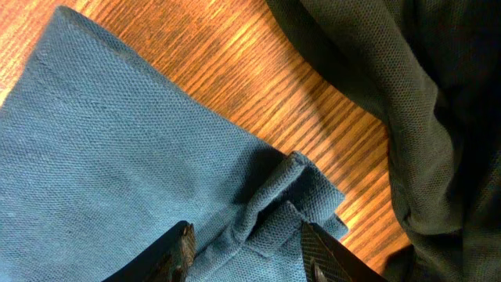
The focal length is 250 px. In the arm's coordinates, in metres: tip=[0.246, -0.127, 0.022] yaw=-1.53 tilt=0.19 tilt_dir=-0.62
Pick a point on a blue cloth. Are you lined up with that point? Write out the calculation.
Blue cloth: at (126, 161)
Spot straight below the gripper: (242, 206)
Gap right in the image: about -0.049 m
Gap up in the image: about 0.022 m
Image right, in the arm's axes = (cos(yaw), sin(yaw)) = (cos(-1.53), sin(-1.53)) = (0.041, -0.999)
Image up, in the arm's axes = (-sin(yaw), cos(yaw)) = (0.999, 0.041)
Move = gap right * image right + gap up * image up = -0.049 * (0.041, -0.999) + 0.022 * (0.999, 0.041) = (0.020, 0.050) m
Target = tip + move = (0.246, -0.127) + (0.020, 0.050) = (0.266, -0.077) m
Distance to move = sqrt(0.020^2 + 0.050^2) = 0.054 m
Lined up (within 0.02 m)? 0.054 >= 0.02, so no
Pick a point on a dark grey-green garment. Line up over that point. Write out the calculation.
Dark grey-green garment: at (404, 53)
Spot straight below the gripper: (242, 206)
Gap right in the image: about 0.055 m
Gap up in the image: about 0.065 m
Image right, in the arm's axes = (cos(yaw), sin(yaw)) = (cos(-1.53), sin(-1.53)) = (0.041, -0.999)
Image up, in the arm's axes = (-sin(yaw), cos(yaw)) = (0.999, 0.041)
Move = gap right * image right + gap up * image up = 0.055 * (0.041, -0.999) + 0.065 * (0.999, 0.041) = (0.067, -0.052) m
Target = tip + move = (0.246, -0.127) + (0.067, -0.052) = (0.313, -0.179) m
Distance to move = sqrt(0.067^2 + (-0.052)^2) = 0.085 m
Lined up to begin with (within 0.02 m)? 0.085 >= 0.02, so no
